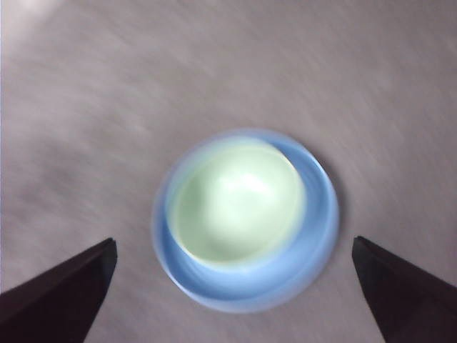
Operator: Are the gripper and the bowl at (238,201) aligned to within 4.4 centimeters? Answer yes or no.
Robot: no
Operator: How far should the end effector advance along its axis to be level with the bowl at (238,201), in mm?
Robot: 237 millimeters.
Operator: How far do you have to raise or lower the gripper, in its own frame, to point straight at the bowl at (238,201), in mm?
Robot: 100 millimeters down.
